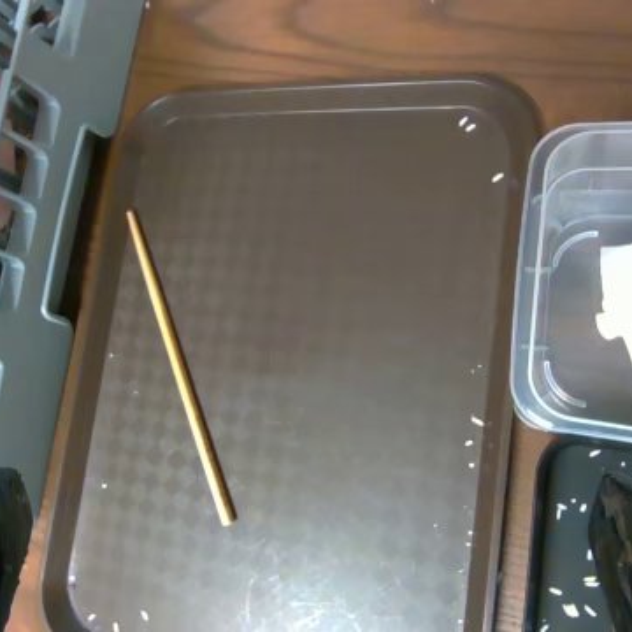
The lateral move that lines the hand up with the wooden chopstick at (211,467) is 62 mm left.
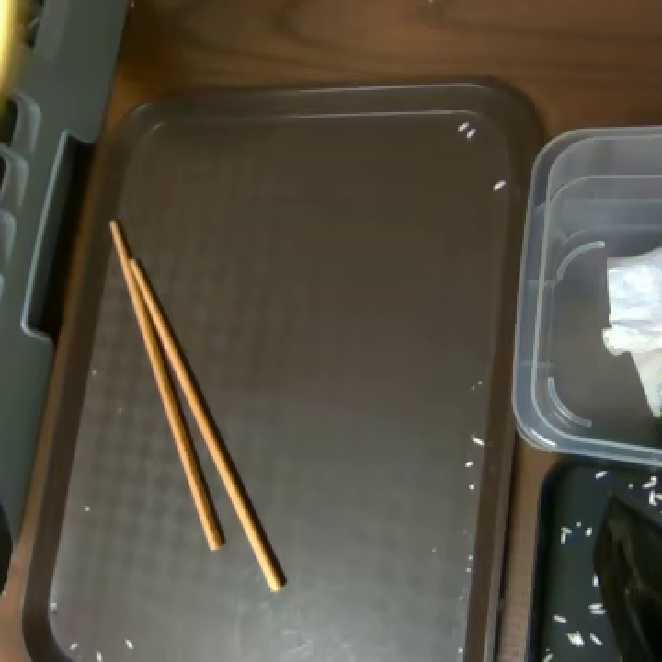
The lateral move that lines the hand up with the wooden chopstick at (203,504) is 59 mm left.
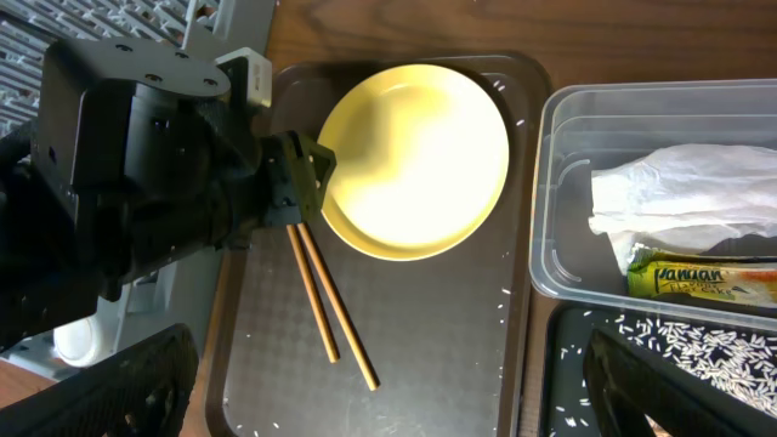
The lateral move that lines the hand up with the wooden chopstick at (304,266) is 82 mm left.
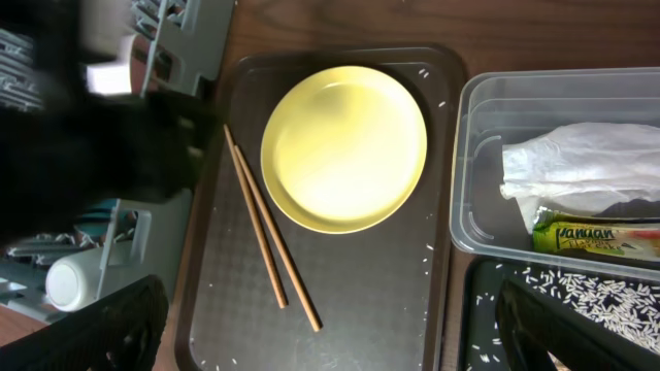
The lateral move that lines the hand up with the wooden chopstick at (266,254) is 71 mm left.
